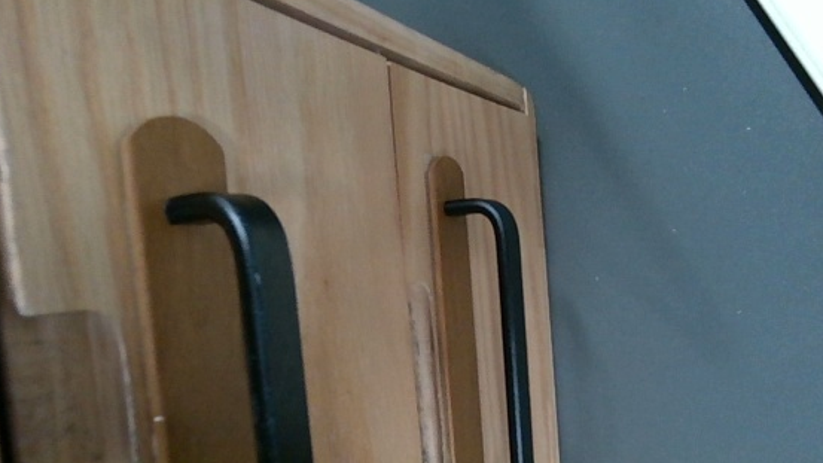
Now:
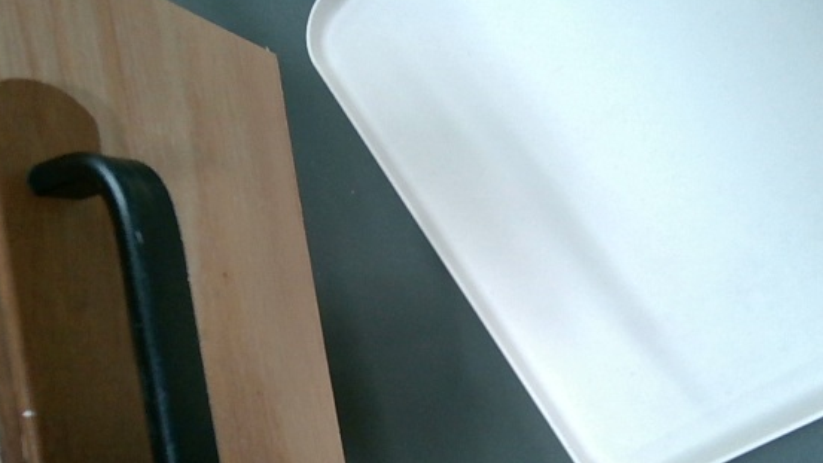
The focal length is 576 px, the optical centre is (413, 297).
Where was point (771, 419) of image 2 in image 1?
out of view
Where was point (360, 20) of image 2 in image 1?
out of view
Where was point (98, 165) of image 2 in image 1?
moved
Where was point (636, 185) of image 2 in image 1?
out of view
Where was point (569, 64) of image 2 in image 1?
out of view
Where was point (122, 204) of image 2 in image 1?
moved
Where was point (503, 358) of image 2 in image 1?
out of view
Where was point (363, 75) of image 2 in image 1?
out of view
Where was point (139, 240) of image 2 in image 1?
moved
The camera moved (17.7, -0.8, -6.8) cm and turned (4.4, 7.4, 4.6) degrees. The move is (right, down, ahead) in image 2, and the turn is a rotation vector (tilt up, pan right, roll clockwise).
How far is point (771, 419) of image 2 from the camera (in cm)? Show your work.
Match in image 1: out of view, so can't triangulate
Depth by eye: about 30.5 cm
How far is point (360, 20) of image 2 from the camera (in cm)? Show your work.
Match in image 1: out of view, so can't triangulate
Depth by eye: about 38.3 cm
